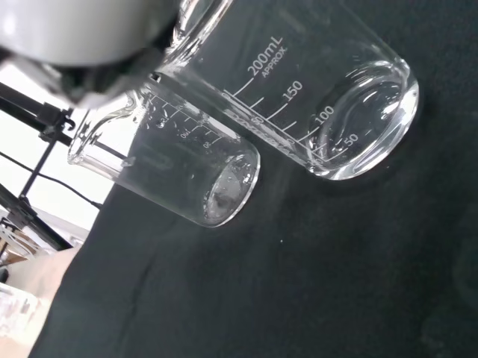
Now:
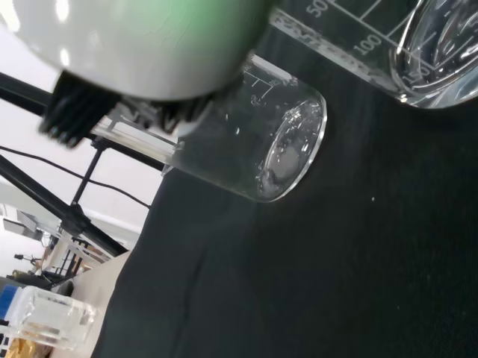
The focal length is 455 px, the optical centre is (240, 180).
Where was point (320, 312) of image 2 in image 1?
[238, 315]
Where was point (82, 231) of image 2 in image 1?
[28, 223]
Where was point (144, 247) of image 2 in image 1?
[93, 246]
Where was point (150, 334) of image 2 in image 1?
[97, 325]
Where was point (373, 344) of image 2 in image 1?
[269, 338]
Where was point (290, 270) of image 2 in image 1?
[221, 283]
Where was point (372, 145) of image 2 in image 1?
[286, 199]
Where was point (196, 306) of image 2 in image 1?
[142, 304]
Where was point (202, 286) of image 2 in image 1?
[148, 287]
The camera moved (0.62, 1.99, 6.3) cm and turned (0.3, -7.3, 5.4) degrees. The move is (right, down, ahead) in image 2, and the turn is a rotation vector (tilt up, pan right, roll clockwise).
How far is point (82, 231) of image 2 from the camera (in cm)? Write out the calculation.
In image 1: (28, 223)
Lens distortion: small
Corrected for the turn = (28, 223) rotated by (-0.3, 7.3, -5.4) degrees = (100, 239)
Disparity in x = 100 − 82 = 18 px
Pixels from centre = 100 − 240 = -140 px
Depth = (focal length × move right − pixels from centre × move ahead) ÷ disparity = (455 × 0.62 − (-140) × 6.3) ÷ 18 = (282.1 − (-882)) ÷ 18 = 1164.1 ÷ 18 = 64.7 cm
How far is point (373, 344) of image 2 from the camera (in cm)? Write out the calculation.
In image 1: (269, 338)
Lens distortion: small
Corrected for the turn = (269, 338) rotated by (-0.3, 7.3, -5.4) degrees = (343, 337)
Disparity in x = 343 − 373 = -30 px
Pixels from centre = 343 − 240 = 103 px
Depth = (focal length × move right − pixels from centre × move ahead) ÷ disparity = (455 × 0.62 − 103 × 6.3) ÷ (-30) = (282.1 − 648.9) ÷ (-30) = -366.8 ÷ (-30) = 12.2 cm
